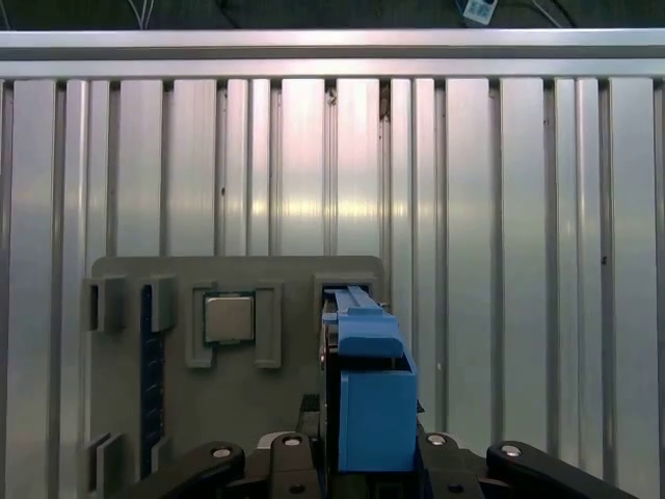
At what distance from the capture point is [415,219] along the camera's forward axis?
300 millimetres

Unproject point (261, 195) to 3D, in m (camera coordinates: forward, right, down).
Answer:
(0.301, -0.050, -0.042)

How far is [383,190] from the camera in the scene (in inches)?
11.90

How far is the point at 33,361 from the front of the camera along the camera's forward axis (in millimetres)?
297

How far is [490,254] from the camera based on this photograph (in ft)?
0.979

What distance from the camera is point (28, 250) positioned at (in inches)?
11.83

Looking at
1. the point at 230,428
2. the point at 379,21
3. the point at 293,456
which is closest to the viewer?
the point at 293,456

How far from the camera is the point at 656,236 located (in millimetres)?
298

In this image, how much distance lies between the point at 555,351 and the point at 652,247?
10.4cm

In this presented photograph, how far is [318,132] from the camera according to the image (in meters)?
0.302

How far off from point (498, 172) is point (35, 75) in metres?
0.351

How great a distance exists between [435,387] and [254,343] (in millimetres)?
133

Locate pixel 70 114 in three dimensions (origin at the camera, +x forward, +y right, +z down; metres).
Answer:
(0.304, -0.194, -0.104)

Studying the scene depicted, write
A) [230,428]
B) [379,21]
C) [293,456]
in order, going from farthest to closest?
[379,21], [230,428], [293,456]

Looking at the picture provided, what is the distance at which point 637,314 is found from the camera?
0.295 meters

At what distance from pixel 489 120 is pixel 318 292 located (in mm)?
179

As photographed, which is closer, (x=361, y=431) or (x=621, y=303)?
(x=361, y=431)

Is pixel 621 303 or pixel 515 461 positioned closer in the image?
pixel 515 461

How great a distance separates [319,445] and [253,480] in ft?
0.088

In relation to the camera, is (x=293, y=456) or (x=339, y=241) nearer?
(x=293, y=456)

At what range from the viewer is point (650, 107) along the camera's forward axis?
0.299 metres

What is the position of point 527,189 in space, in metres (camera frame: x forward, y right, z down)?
(0.299, 0.144, -0.047)

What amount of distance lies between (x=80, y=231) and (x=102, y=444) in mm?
150
